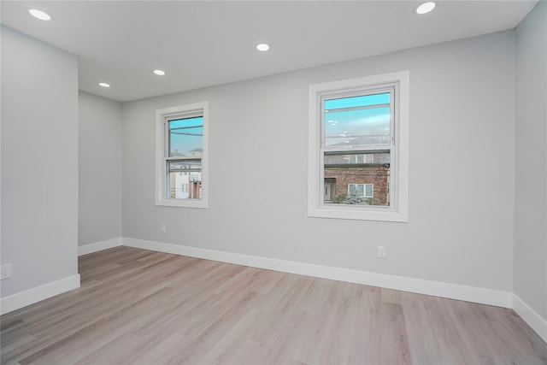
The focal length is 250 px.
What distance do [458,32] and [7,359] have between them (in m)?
4.28

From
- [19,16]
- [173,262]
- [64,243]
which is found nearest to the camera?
[19,16]

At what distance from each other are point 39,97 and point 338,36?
2.91 m

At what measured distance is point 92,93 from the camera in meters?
3.96

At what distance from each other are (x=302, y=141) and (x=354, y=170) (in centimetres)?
70

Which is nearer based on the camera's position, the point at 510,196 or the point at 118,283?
the point at 510,196

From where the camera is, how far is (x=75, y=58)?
2709 millimetres

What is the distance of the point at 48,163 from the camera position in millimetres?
2469

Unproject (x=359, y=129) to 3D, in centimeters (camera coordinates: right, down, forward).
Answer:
(101, -62, 292)

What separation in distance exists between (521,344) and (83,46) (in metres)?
4.53

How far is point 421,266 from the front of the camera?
2.54 metres

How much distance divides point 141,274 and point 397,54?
3.86 meters

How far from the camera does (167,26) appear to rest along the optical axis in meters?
2.19

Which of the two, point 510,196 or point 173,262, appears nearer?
point 510,196

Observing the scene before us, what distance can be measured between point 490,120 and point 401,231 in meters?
1.31

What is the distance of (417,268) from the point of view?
255cm

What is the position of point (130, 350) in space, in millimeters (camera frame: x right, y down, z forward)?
(-979, 1146, 1708)

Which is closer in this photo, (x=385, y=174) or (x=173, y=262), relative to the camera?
(x=385, y=174)

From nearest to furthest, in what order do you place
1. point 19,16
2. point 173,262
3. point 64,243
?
point 19,16
point 64,243
point 173,262

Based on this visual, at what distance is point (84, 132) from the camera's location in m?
3.87

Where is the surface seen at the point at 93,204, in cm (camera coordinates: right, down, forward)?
(-289, 36, 401)

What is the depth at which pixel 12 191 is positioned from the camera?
7.27ft

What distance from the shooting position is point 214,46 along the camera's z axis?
2.54 metres
